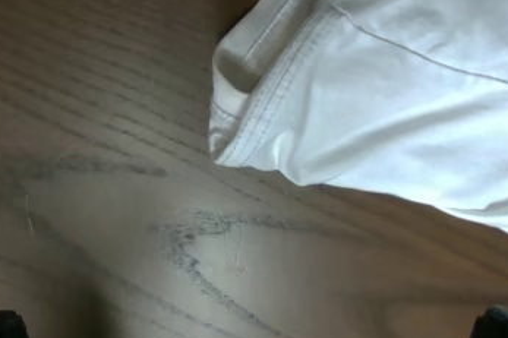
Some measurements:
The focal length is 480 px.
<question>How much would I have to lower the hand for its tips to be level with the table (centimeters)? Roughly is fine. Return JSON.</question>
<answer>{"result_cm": 14}</answer>
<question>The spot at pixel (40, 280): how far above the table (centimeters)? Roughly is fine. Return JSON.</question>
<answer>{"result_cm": 0}</answer>
